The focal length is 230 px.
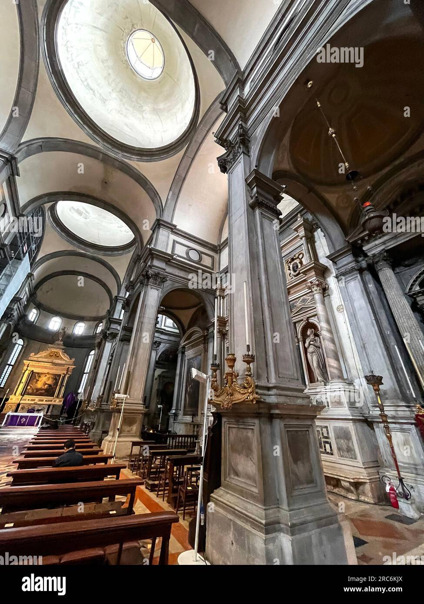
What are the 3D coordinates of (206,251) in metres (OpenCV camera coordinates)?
(-0.25, -2.42, 11.10)

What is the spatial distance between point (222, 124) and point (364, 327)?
5205 mm

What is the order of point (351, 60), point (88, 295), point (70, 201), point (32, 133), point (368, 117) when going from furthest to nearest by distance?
point (88, 295)
point (70, 201)
point (32, 133)
point (368, 117)
point (351, 60)

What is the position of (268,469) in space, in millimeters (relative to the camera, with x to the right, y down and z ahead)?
(516, 1534, 2105)

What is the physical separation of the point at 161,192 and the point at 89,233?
29.9 ft

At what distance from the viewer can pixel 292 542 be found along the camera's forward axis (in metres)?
1.76

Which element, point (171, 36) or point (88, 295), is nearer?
point (171, 36)

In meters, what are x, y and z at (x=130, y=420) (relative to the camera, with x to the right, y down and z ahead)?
(-2.36, 3.43, 6.66)

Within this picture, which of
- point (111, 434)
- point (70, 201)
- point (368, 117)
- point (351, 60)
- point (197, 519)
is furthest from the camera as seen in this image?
point (70, 201)

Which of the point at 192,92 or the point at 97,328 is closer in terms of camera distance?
the point at 192,92

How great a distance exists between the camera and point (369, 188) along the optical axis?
15.3ft

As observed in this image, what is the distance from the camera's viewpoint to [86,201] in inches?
436

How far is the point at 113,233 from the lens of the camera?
17.0 m

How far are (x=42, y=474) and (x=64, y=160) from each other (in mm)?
10974

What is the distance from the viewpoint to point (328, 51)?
3438 millimetres

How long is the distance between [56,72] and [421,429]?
1362cm

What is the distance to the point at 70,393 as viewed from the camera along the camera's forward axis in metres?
19.8

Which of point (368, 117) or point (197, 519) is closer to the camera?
point (197, 519)

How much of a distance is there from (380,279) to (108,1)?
517 inches

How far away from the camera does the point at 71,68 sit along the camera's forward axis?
841cm

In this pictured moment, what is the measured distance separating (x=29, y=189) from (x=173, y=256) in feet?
20.9

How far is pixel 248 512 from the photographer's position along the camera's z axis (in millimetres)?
1965

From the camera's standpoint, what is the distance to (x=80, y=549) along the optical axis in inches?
52.9
